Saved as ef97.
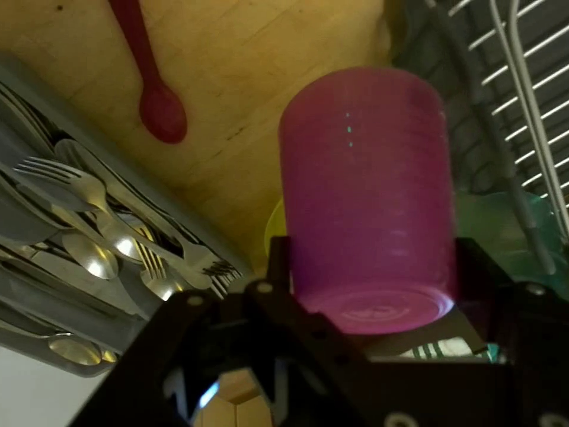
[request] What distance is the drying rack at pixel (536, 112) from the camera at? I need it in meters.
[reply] 0.233 metres
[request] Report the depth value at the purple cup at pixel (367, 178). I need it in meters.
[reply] 0.141 metres
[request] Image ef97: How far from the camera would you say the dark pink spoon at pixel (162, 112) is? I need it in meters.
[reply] 0.329 metres
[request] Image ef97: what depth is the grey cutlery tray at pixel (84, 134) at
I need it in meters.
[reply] 0.293 metres
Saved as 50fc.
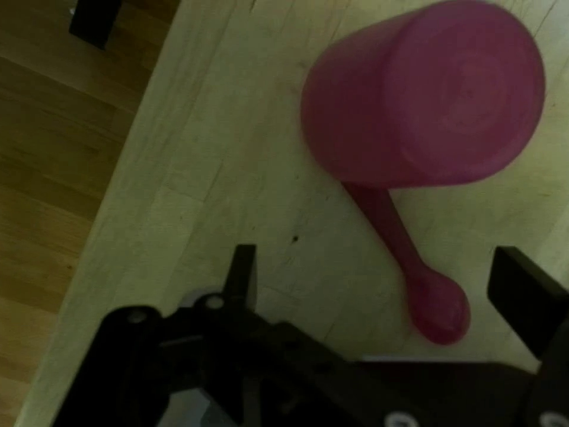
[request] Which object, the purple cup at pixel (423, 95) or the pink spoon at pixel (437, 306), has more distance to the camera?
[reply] The pink spoon
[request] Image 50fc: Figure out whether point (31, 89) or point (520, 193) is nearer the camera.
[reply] Point (520, 193)
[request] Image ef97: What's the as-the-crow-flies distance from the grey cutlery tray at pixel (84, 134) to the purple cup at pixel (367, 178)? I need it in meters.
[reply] 0.225 metres
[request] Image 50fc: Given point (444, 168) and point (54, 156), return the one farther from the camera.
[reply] Point (54, 156)
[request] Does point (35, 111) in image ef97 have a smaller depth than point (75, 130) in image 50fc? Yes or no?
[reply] Yes
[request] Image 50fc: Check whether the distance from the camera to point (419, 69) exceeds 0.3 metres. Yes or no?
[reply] No
